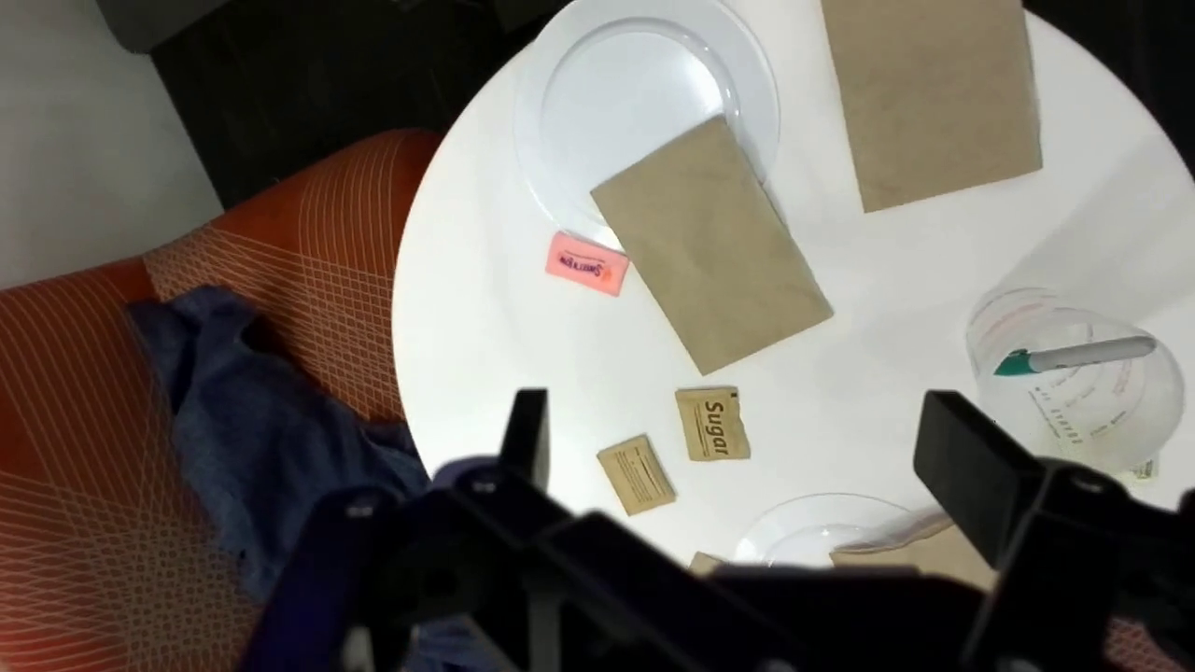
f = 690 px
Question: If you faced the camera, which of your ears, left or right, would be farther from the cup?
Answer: right

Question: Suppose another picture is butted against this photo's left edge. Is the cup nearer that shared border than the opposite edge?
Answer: no

